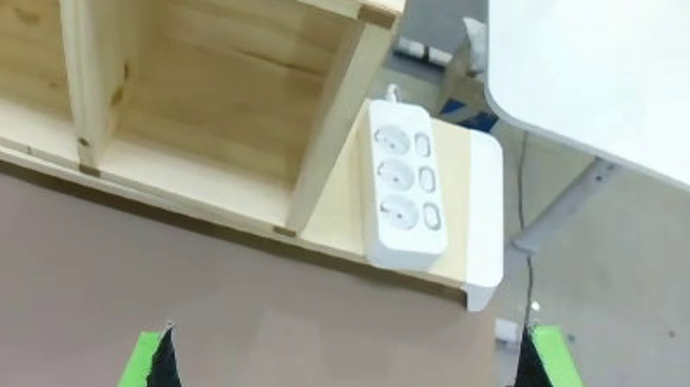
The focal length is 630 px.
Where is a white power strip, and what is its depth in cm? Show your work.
Position in the image: (403, 199)
Edge pixels: (364, 187), (438, 183)
Size in pixels = sqrt((438 - 364)**2 + (187 - 183)**2) = 74 px
Physical size ~ 7.4 cm
Depth = focal length * physical size / size in pixels = 630 * 7.4 / 74 = 63.0 cm
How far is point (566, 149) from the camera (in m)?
2.181
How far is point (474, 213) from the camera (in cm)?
64.7
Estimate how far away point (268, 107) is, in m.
0.628
